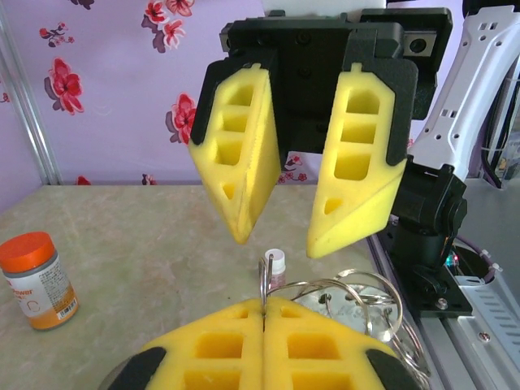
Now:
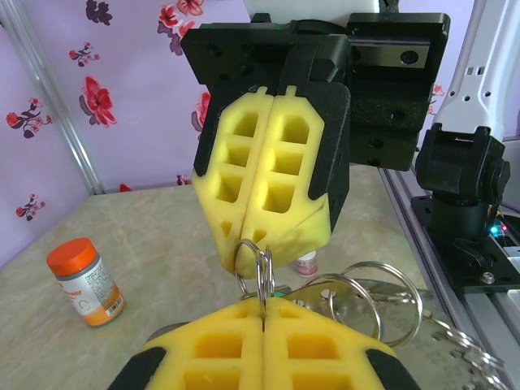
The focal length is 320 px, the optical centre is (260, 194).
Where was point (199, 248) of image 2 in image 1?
[163, 252]
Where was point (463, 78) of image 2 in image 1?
[438, 118]
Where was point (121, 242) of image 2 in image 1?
[77, 239]
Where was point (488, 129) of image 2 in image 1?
[452, 168]
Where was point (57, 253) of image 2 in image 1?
[8, 246]
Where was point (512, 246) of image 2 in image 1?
[462, 275]
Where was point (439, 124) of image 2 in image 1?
[412, 156]
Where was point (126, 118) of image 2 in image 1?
[95, 108]
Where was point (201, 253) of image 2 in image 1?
[166, 258]
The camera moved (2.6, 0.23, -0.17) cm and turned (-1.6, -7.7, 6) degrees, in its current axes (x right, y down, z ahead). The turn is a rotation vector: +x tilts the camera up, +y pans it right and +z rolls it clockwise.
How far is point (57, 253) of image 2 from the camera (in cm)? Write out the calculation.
Match in image 1: (8, 246)
Lens distortion: small
Corrected for the turn = (8, 246) rotated by (1.6, 7.7, -6) degrees = (78, 254)
Parallax in x = 78 - 57 = 21 px
Pixels from centre = 78 - 260 = -182 px
Depth = (focal length * move right - pixels from centre * move ahead) / parallax = (320 * 2.6 - (-182) * (-0.17)) / 21 = (832 - 30.94) / 21 = 801.06 / 21 = 38.1 cm
